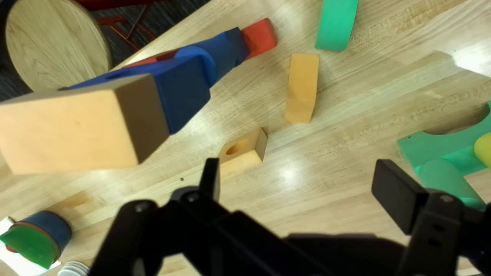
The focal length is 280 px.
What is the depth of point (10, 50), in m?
0.803
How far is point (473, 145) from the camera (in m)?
0.327
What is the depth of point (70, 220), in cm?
63.9
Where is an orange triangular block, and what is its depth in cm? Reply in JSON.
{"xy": [301, 87], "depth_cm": 36.9}
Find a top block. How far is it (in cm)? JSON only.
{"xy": [69, 134], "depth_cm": 12.8}
